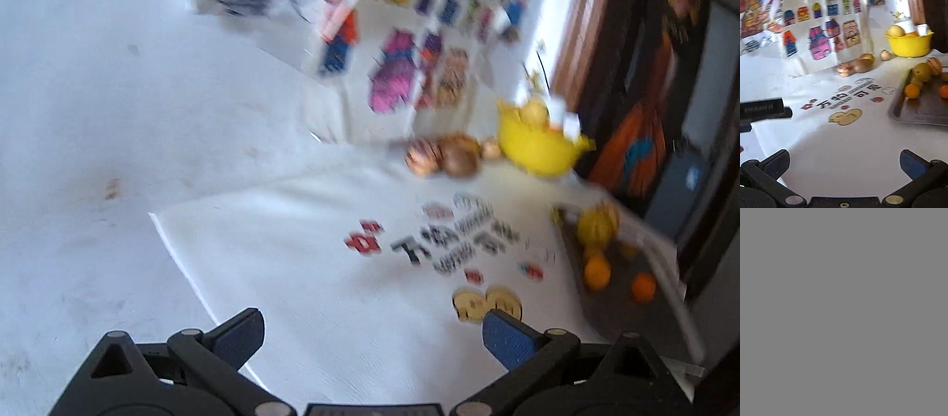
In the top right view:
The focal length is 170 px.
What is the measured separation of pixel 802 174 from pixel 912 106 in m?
0.261

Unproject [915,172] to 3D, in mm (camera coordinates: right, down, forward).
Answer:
(44, 42, 93)

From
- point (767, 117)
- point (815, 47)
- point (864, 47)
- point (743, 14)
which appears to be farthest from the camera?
point (864, 47)

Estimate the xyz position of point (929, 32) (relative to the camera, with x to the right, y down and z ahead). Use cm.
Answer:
(36.2, -30.9, 61.8)

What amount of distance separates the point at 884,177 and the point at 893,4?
777 millimetres

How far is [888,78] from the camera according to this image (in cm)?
51.1

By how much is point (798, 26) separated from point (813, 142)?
374mm

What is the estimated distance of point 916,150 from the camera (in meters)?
0.244

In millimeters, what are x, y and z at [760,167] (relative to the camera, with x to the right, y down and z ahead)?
(-46, 34, 81)

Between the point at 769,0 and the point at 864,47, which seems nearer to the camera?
the point at 769,0

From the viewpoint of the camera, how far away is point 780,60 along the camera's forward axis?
1.629ft

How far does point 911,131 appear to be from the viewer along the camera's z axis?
283 millimetres

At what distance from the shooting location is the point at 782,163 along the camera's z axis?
0.329 ft

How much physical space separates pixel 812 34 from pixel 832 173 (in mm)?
447

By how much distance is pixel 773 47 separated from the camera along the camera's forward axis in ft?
1.551

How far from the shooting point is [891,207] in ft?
0.164

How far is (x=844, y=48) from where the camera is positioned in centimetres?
61.1

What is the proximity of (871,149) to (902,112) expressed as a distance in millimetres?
118

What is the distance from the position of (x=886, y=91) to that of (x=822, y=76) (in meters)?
0.251

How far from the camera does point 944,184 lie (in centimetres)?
6.8

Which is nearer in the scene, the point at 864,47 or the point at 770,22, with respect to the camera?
the point at 770,22

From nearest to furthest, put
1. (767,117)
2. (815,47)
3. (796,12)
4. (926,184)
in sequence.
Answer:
(926,184) → (767,117) → (796,12) → (815,47)

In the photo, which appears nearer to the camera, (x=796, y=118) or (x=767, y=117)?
(x=767, y=117)
